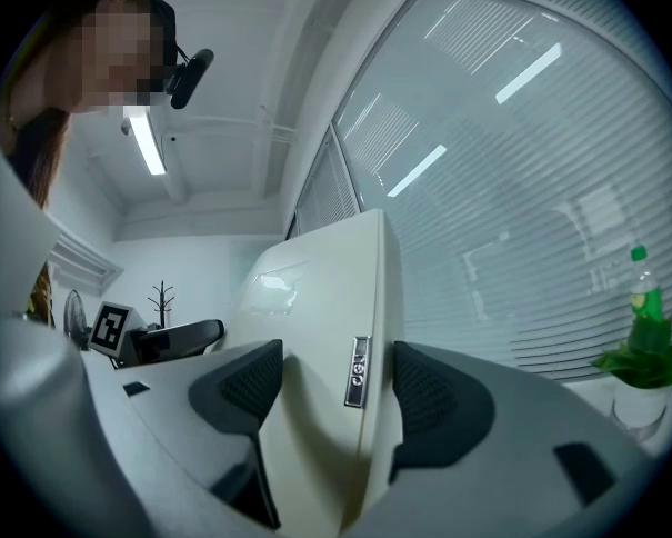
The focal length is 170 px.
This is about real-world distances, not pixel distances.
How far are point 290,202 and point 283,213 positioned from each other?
52.1 centimetres

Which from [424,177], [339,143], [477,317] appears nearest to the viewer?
[477,317]

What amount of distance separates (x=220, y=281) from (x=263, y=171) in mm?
1758

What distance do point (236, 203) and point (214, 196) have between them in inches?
17.16

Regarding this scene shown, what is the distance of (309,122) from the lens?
132.9 centimetres

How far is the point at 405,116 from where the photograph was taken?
46.7 centimetres

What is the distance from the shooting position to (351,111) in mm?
765

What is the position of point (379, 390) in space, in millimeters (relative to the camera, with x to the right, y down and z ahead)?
(20, 57, 67)

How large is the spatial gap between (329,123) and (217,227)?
230.9 cm

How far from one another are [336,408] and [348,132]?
116.4cm

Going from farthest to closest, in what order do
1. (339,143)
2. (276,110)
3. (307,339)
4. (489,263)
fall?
(276,110) > (339,143) > (489,263) > (307,339)

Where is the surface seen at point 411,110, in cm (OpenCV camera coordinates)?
(27.9, -58.3, 43.9)

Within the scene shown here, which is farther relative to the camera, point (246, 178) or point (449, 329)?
point (246, 178)

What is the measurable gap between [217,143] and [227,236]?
4.419 ft

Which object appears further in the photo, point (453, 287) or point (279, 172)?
point (279, 172)

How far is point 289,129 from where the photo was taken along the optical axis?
1.47 meters

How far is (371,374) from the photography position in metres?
0.07

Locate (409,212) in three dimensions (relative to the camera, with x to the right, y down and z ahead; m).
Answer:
(0.260, -0.198, 0.547)

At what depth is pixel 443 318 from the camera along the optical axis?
460mm

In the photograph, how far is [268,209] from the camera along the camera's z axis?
2769 millimetres

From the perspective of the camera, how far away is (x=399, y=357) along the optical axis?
79 millimetres

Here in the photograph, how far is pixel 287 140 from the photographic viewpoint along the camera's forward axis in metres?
1.71
